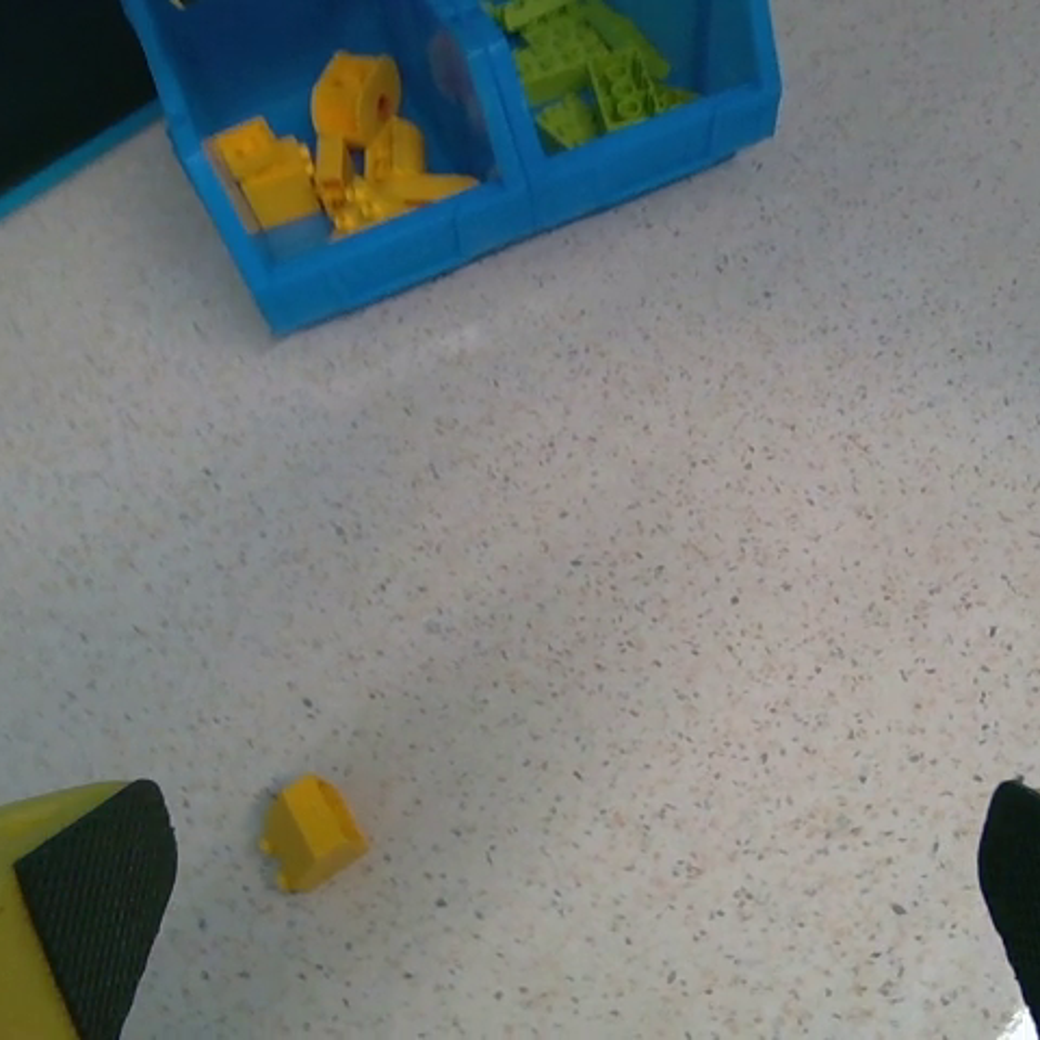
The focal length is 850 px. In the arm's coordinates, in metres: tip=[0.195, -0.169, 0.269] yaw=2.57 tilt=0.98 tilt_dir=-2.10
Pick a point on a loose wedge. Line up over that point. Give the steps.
Loose wedge: at (315, 833)
Going straight down, the gripper lands at: (619, 937)
Error right in the picture ≈ -0.113 m
Error up in the picture ≈ 0.034 m
Picture right, in the arm's axes = (cos(yaw), sin(yaw)) = (cos(2.57), sin(2.57)) = (-0.841, 0.541)
Picture up, in the arm's axes = (-sin(yaw), cos(yaw)) = (-0.541, -0.841)
Move = error right × picture right + error up × picture up = -0.113 × (-0.841, 0.541) + 0.034 × (-0.541, -0.841) = (0.077, -0.090) m
Target = tip + move = (0.195, -0.169) + (0.077, -0.090) = (0.272, -0.259) m
Distance to move = √(0.077² + (-0.090)²) = 0.118 m
Lined up before the move (within 0.02 m)? 0.118 ≥ 0.02, so no
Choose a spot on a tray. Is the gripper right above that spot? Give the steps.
Tray: at (391, 248)
Going straight down, the gripper lands at: (619, 937)
Error right in the picture ≈ -0.109 m
Error up in the picture ≈ 0.316 m
Picture right, in the arm's axes = (cos(yaw), sin(yaw)) = (cos(2.57), sin(2.57)) = (-0.841, 0.541)
Picture up, in the arm's axes = (-sin(yaw), cos(yaw)) = (-0.541, -0.841)
Move = error right × picture right + error up × picture up = -0.109 × (-0.841, 0.541) + 0.316 × (-0.541, -0.841) = (-0.079, -0.325) m
Target = tip + move = (0.195, -0.169) + (-0.079, -0.325) = (0.116, -0.494) m
Distance to move = √((-0.079)² + (-0.325)²) = 0.334 m
Lined up (within 0.02 m)? 0.334 ≥ 0.02, so no
